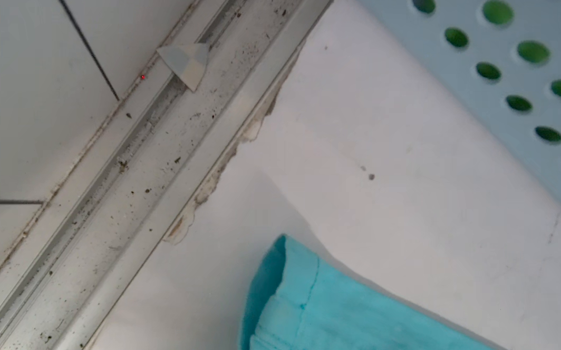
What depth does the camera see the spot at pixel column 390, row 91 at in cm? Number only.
14.3
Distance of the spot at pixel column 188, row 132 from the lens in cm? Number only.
16.5
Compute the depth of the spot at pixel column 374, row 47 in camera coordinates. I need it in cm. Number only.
14.2
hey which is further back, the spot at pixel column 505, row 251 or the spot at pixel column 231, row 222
spot at pixel column 505, row 251
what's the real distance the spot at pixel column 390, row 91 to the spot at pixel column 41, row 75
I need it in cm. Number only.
11.5
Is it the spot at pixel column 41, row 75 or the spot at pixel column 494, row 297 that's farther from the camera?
spot at pixel column 494, row 297
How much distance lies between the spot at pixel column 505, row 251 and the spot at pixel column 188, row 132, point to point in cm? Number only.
14.0
